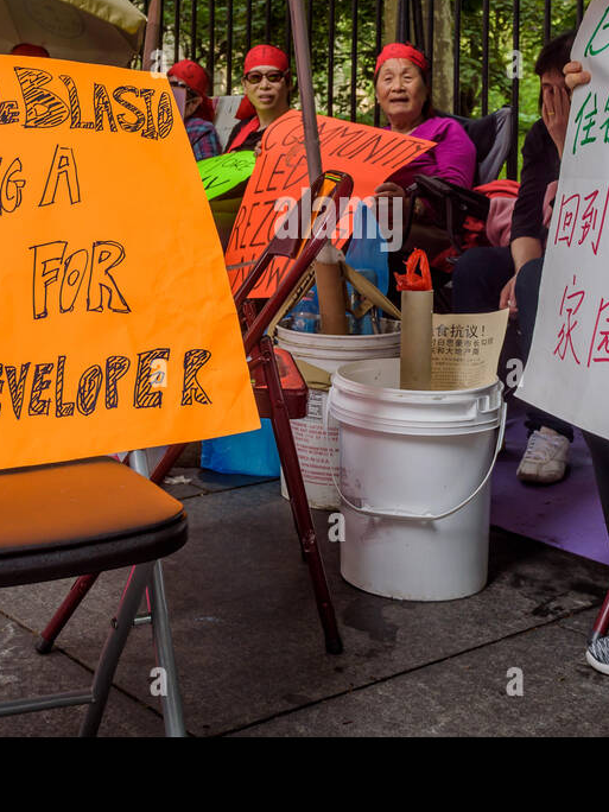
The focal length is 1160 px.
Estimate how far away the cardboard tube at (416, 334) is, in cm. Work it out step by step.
Edges: (417, 290), (415, 390)
True size ≈ 27.3 cm
Size in pixels = √((417 - 415)² + (390 - 290)²) = 100 px
Distance = focal length × true size / size in pixels = 1160 × 27.3 / 100 = 316.7 cm
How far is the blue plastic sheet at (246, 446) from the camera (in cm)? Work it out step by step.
Edges: (200, 448), (277, 448)
True size ≈ 28.2 cm
Size in pixels = 277 - 200 = 77 px
Distance = focal length × true size / size in pixels = 1160 × 28.2 / 77 = 424.8 cm
